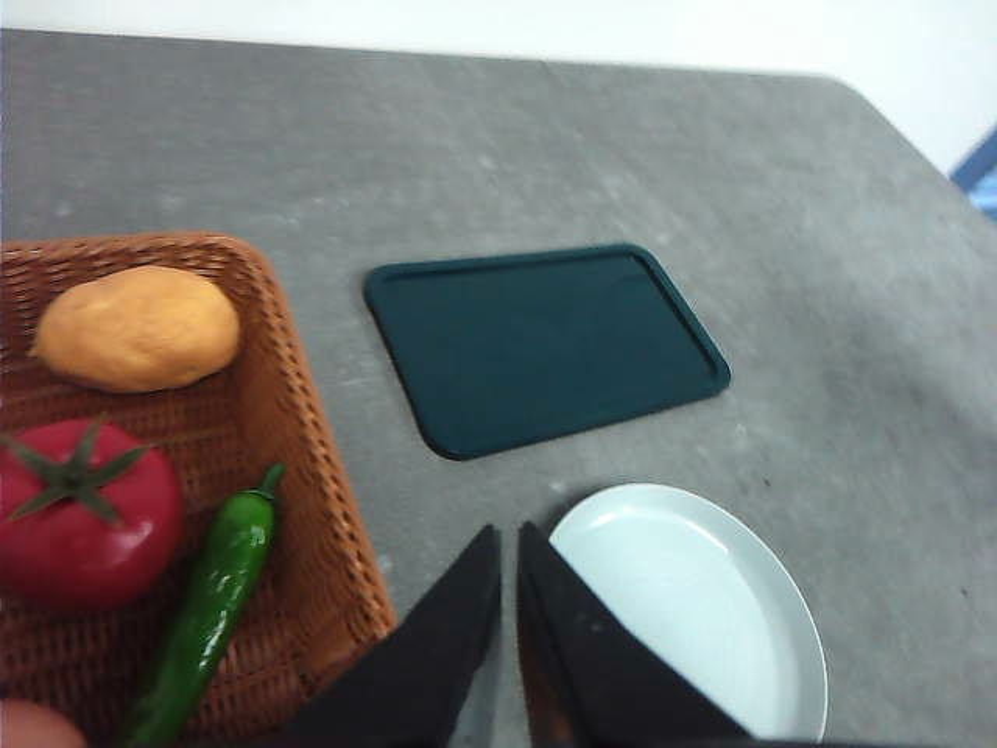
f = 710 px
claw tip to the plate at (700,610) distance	353 millimeters
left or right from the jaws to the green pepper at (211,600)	left
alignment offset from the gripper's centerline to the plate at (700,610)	116 millimeters to the right, then 217 millimeters down
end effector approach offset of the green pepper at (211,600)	158 millimeters
